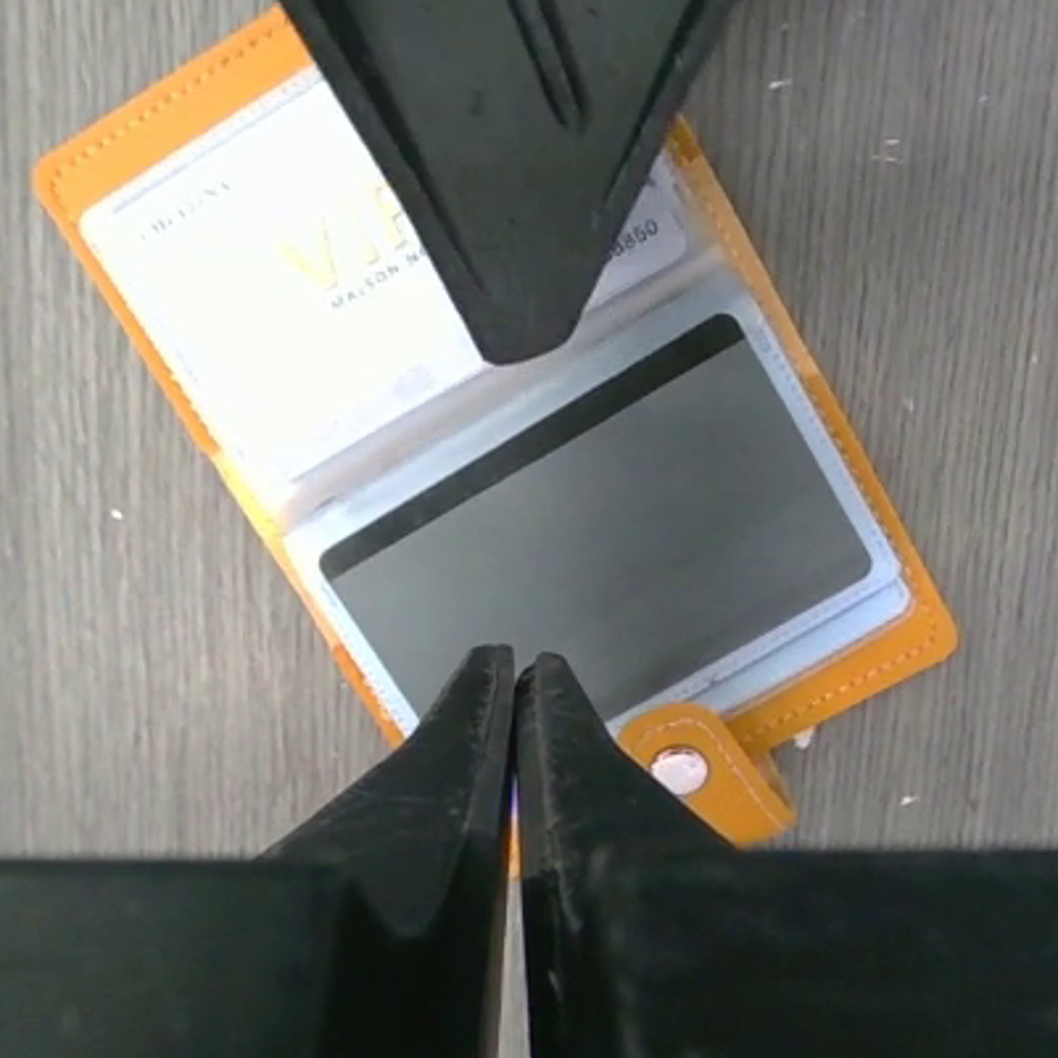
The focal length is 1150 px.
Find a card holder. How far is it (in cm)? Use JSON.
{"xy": [605, 505], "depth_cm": 20.2}
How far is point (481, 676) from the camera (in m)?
0.131
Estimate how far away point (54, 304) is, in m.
0.209
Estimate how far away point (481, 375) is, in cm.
19.9
